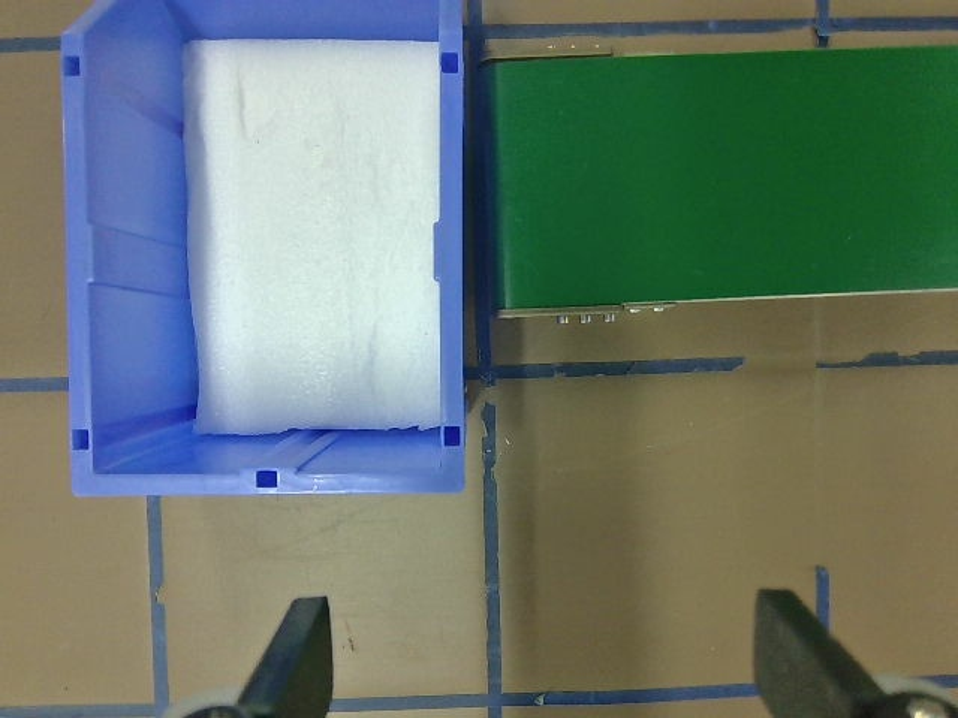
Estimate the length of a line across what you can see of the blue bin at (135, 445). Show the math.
Actual span ≈ 20.1 cm
Edges: (68, 247), (462, 246)
Span in pixels = √((462 - 68)² + (247 - 246)²) = 394 px
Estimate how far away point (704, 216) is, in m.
0.420
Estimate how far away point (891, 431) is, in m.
0.501
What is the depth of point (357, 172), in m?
0.454
